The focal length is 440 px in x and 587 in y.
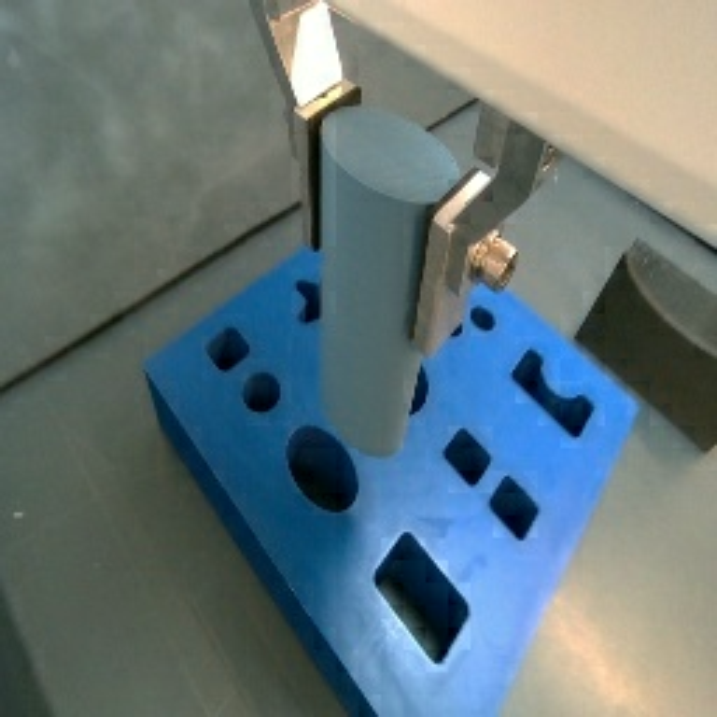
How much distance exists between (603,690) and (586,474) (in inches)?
3.67

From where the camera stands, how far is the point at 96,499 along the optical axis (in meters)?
0.27

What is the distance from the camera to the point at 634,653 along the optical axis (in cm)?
26.6

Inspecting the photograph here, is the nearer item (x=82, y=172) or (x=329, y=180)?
(x=329, y=180)

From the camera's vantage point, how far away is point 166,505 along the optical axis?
273 millimetres

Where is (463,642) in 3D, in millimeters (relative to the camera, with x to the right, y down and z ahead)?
(54, 101, 208)

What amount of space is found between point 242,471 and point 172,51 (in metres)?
0.27

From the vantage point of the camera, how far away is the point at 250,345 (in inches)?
10.98

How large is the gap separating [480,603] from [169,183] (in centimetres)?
32.1

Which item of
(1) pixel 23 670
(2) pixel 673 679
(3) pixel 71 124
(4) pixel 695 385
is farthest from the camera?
(4) pixel 695 385

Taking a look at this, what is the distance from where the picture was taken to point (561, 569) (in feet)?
0.76

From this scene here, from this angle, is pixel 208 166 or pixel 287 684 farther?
pixel 208 166

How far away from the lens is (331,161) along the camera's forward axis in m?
0.12

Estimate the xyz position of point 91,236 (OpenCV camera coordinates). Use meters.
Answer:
(-0.191, -0.069, 0.321)

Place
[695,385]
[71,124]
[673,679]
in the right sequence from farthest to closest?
[695,385] > [71,124] > [673,679]

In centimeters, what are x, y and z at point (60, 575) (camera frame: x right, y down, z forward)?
(-16.4, 9.1, 24.5)

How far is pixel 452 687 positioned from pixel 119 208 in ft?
1.07

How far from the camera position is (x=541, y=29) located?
2.64 inches

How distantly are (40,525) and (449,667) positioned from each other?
238mm

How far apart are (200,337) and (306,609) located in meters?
0.14

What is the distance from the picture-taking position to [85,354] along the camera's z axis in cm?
32.0

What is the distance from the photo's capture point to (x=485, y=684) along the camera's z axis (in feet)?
0.66
